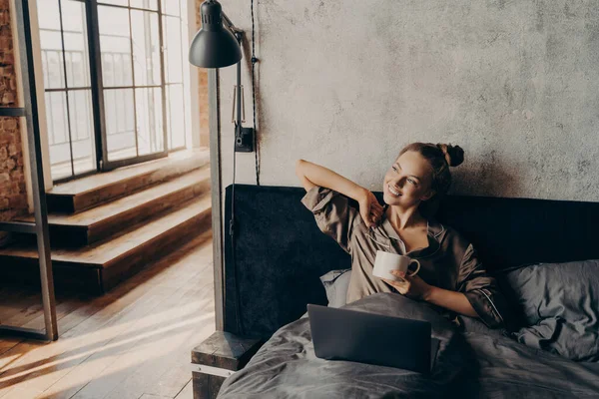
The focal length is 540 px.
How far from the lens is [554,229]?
2.01m

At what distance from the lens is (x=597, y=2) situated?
1913 mm

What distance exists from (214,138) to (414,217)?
2.96ft

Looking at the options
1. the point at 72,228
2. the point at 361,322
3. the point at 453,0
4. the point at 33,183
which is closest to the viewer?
the point at 361,322

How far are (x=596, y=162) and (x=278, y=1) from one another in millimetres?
1365

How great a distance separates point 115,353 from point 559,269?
2.18 m

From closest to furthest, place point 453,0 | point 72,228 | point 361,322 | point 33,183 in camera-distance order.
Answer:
point 361,322
point 453,0
point 33,183
point 72,228

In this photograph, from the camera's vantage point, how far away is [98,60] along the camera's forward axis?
4.77m

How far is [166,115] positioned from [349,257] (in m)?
4.36

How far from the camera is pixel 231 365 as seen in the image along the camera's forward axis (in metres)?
2.08

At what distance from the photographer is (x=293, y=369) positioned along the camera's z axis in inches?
60.4

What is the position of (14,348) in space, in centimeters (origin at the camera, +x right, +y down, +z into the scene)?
(-151, 79, 288)

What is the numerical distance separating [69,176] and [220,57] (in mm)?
3124

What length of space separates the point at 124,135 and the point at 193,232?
1.20m

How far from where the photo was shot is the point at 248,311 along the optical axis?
91.5 inches

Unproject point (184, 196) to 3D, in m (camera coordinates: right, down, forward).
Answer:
(-1.14, -0.03, 5.39)

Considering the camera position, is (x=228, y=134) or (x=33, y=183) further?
(x=33, y=183)

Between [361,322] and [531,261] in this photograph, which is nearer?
[361,322]

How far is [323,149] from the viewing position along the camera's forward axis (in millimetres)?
2244

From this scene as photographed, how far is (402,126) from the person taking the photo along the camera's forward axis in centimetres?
215

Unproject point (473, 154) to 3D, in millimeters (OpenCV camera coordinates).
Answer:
(675, -176, 2109)

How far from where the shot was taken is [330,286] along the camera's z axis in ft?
6.92

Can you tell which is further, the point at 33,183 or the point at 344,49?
the point at 33,183
